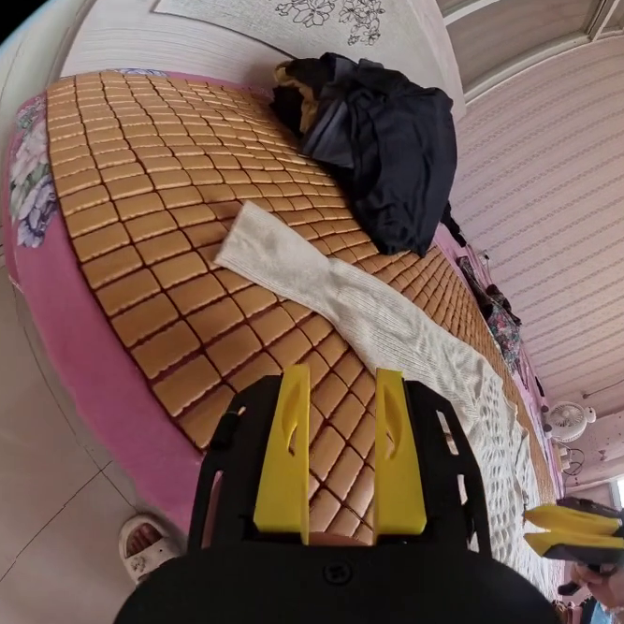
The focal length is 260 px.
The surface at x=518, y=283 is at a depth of 155.3 cm.
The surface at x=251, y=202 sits 25.9 cm from the camera.
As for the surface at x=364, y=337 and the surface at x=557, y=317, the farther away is the surface at x=557, y=317.
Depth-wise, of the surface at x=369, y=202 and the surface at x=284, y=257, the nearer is the surface at x=284, y=257.
